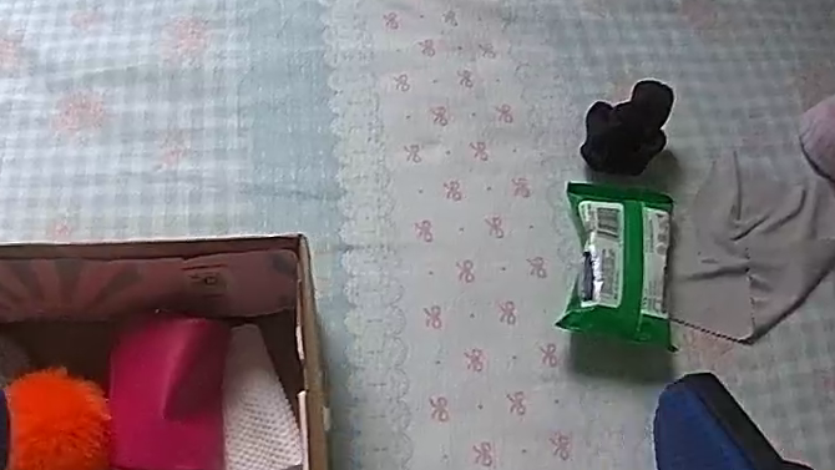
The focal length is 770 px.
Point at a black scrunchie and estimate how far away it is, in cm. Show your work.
Location: (628, 124)
Edge pixels: (618, 178), (633, 85)
Apparent span = sqrt((633 - 618)^2 + (178 - 85)^2) = 94 px
True span ≈ 6.1 cm
Distance = focal length * true span / apparent span = 770 * 6.1 / 94 = 50.0 cm
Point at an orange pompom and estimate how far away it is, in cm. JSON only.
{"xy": [61, 429], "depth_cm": 38.3}
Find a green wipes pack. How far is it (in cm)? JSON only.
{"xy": [620, 279], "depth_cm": 41.9}
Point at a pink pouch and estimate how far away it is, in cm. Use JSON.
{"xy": [171, 398], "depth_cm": 39.2}
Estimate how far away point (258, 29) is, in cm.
57.6
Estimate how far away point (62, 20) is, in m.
0.600
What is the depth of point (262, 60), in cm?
56.1
